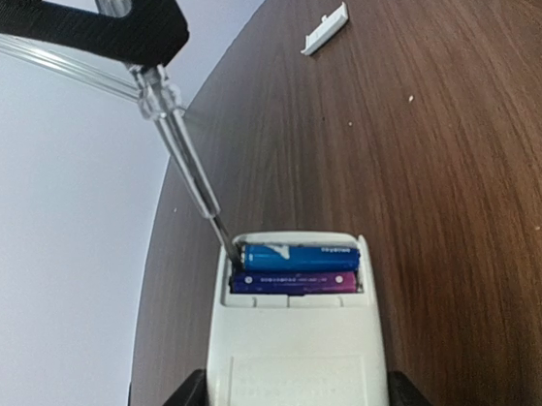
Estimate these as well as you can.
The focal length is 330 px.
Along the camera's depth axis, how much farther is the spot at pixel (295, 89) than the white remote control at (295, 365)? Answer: about 175 millimeters
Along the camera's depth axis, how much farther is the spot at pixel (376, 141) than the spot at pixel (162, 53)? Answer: about 78 millimeters
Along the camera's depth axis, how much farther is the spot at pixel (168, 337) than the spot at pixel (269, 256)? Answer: about 224 millimeters
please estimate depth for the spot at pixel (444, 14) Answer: about 137 millimeters
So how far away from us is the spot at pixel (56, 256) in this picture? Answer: about 515 millimeters
